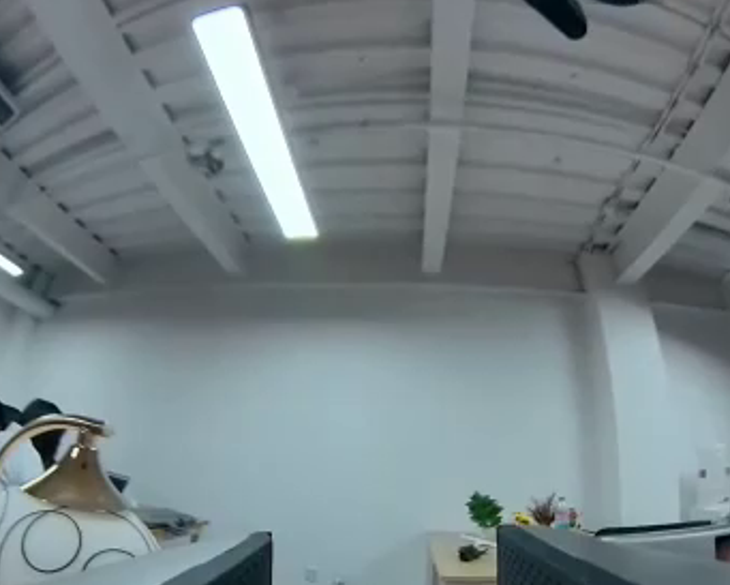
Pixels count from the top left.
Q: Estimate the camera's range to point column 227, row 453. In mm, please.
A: 2161
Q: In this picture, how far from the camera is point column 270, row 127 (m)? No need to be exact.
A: 1.33
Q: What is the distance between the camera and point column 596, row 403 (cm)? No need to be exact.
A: 202
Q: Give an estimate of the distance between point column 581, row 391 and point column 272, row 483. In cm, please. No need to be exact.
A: 245
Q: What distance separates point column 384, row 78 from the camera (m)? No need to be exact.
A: 1.66
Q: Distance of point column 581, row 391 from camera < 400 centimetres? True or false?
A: True
